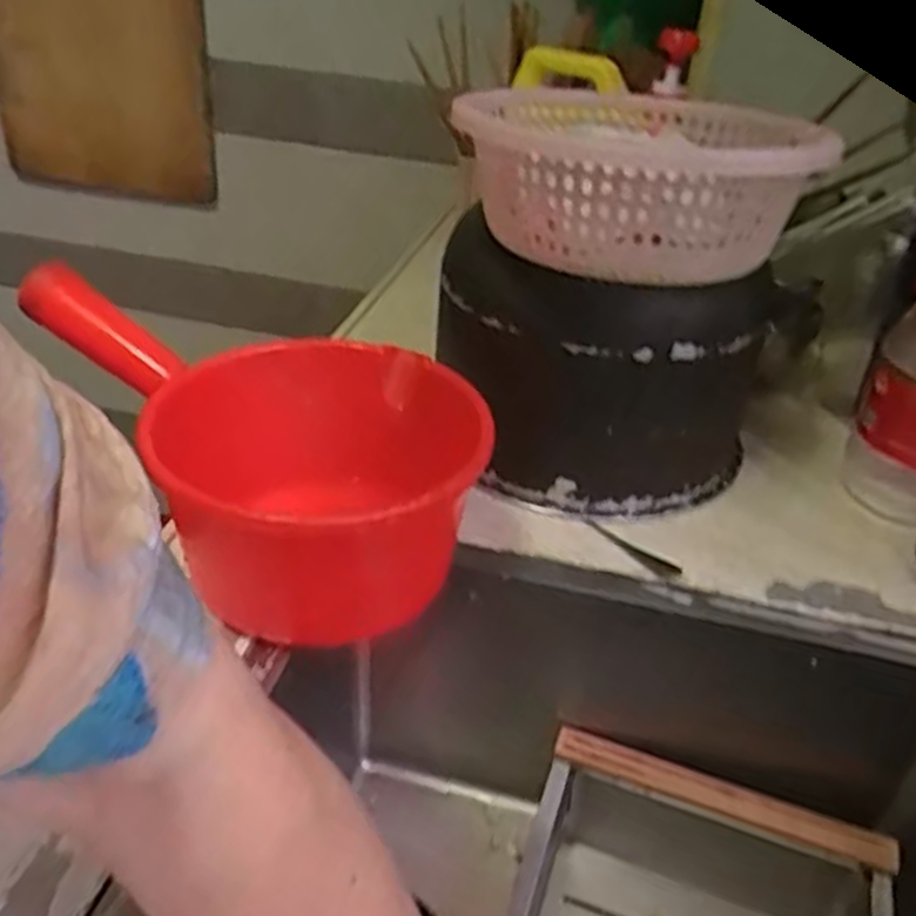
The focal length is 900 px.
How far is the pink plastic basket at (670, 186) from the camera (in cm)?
51.4
